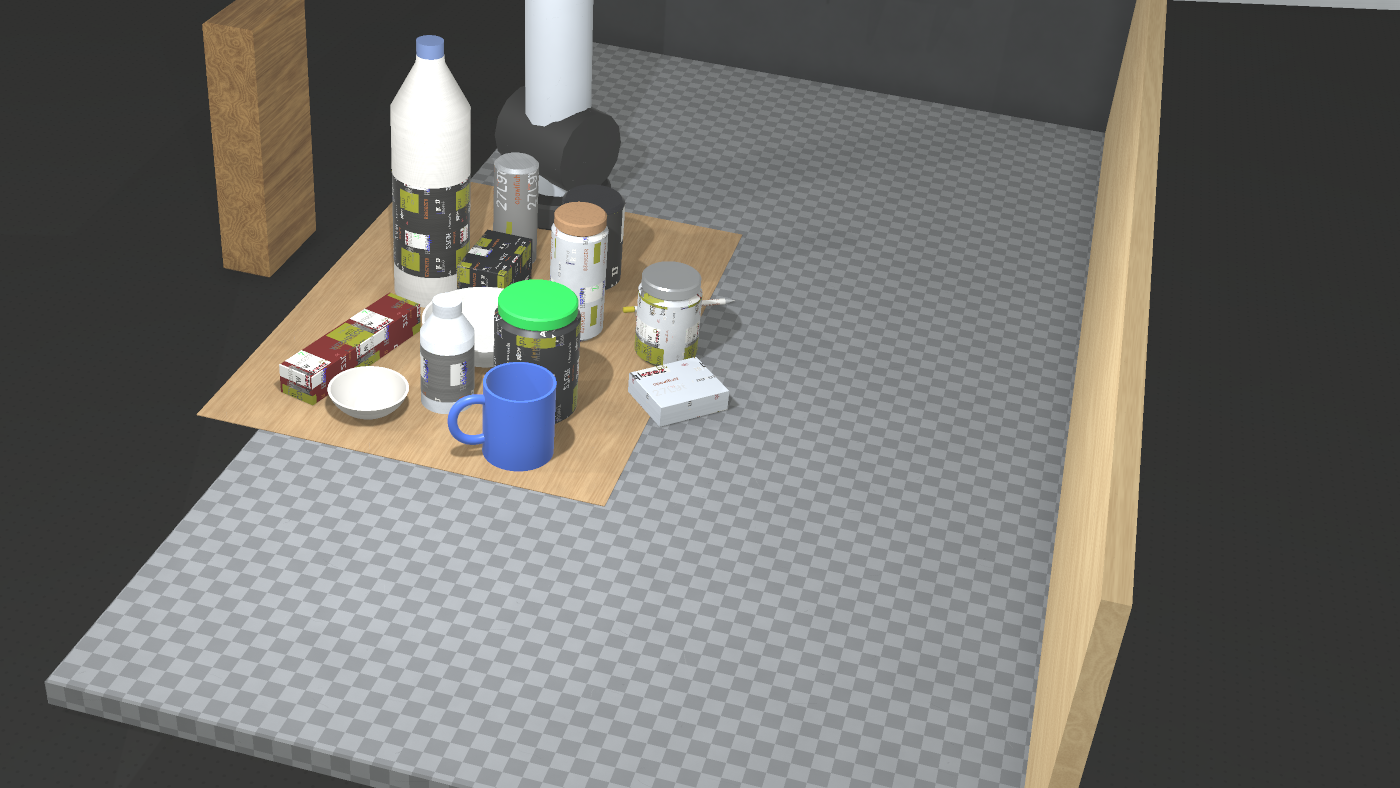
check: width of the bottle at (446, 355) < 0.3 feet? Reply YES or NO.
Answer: YES
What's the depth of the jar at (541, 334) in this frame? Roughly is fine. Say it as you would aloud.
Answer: six feet
